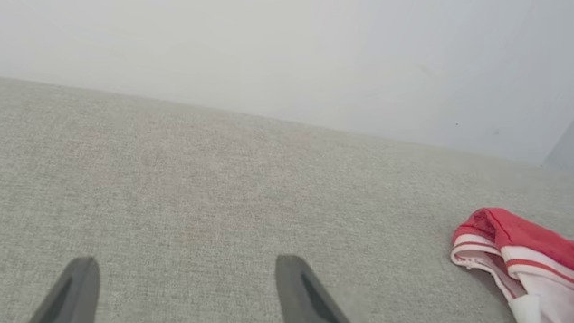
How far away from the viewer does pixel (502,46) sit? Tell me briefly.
66.4 cm.
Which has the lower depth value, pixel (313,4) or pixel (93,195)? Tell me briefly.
Pixel (93,195) is nearer the lens.
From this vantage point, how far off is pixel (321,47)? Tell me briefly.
60.8 cm.
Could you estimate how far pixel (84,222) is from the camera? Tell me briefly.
The camera is 22.4 cm from pixel (84,222).
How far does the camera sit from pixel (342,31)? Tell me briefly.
60.3 cm, roughly.
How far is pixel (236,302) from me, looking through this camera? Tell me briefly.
That's 20.6 cm.
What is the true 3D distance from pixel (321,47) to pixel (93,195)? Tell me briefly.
roughly 42.8 cm
